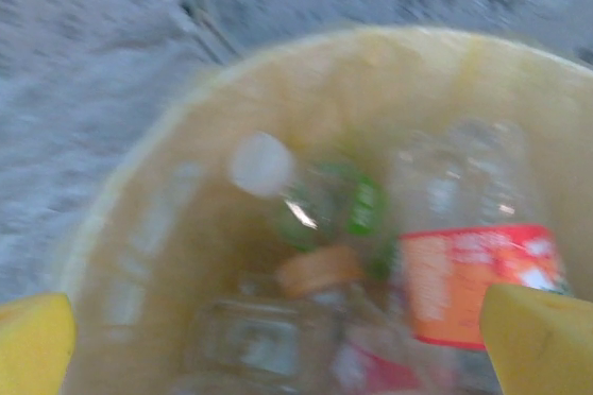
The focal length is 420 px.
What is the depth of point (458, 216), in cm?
15.8
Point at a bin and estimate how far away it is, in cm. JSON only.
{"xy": [197, 140], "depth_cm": 20.3}
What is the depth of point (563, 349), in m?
0.068
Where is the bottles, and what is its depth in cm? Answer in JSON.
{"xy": [468, 284], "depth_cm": 14.5}
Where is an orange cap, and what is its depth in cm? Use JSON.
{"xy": [319, 270], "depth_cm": 20.4}
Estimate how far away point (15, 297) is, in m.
0.452
